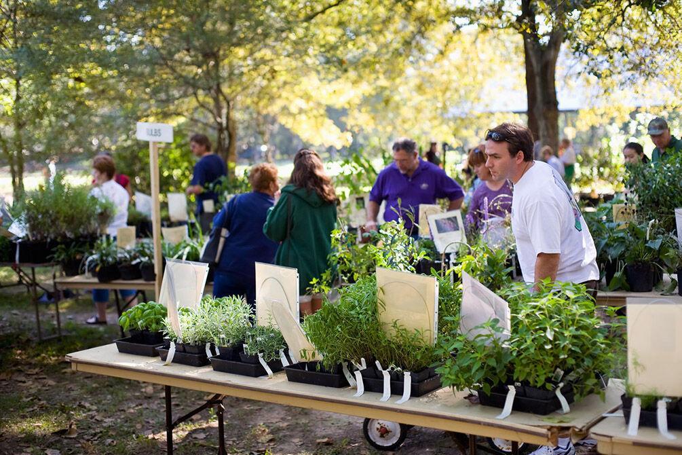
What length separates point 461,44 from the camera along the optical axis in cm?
1230

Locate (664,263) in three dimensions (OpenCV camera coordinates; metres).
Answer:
(1.77, 0.19, 4.01)

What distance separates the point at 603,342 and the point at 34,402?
3880mm

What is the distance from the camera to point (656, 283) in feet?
13.4

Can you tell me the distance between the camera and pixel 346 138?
11688 mm

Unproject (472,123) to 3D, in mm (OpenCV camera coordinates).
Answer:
(2895, -2290, 16141)

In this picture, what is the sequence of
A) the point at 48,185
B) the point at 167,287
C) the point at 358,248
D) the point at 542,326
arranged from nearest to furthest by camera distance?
the point at 542,326 < the point at 167,287 < the point at 358,248 < the point at 48,185

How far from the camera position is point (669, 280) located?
13.8ft

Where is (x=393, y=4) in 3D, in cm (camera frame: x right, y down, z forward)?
(52, -220, 723)

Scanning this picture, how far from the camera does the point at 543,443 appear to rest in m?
2.06

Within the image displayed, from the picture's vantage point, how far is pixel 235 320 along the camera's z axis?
2912 millimetres

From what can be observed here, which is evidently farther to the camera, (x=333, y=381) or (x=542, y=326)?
(x=333, y=381)

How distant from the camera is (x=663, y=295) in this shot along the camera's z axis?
3949 mm

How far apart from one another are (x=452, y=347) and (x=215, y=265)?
2594 mm

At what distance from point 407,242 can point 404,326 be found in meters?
0.98

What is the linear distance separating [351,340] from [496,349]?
0.54m

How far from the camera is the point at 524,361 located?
211cm

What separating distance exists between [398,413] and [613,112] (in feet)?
16.7

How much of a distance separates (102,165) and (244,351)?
4231 mm

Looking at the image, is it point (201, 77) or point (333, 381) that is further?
point (201, 77)

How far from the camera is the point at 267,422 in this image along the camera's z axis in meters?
4.35

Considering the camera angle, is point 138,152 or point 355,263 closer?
point 355,263

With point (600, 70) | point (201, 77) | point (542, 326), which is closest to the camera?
point (542, 326)
